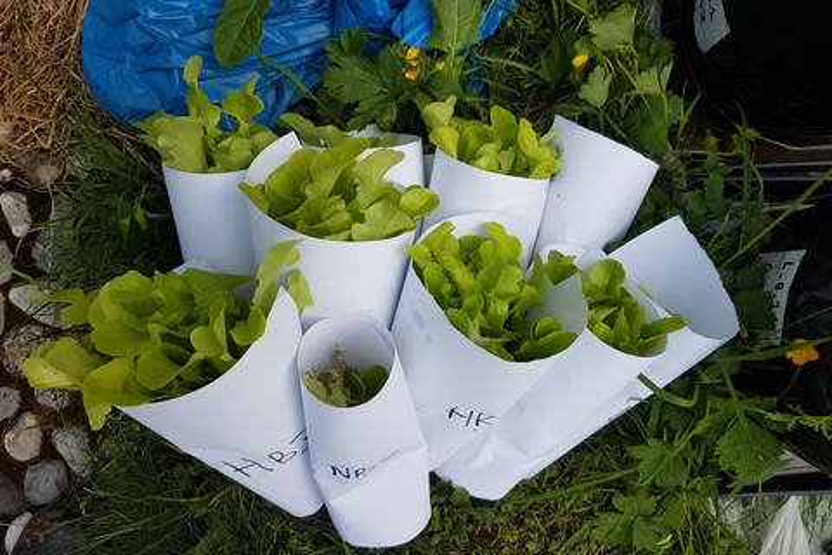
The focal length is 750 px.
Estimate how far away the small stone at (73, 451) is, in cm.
122.2
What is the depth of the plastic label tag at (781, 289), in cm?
84.1
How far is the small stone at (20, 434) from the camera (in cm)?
124.2
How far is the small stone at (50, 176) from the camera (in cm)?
125.4
